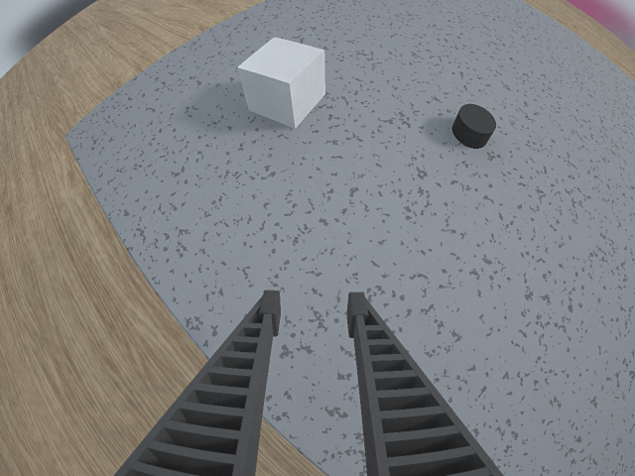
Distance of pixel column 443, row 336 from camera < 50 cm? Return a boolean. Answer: true
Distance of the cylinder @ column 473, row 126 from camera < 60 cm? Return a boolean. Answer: true
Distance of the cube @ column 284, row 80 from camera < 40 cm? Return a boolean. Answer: true
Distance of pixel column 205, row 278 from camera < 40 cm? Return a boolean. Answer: true
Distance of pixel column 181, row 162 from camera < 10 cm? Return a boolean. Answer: false
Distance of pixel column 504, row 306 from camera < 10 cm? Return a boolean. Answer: false
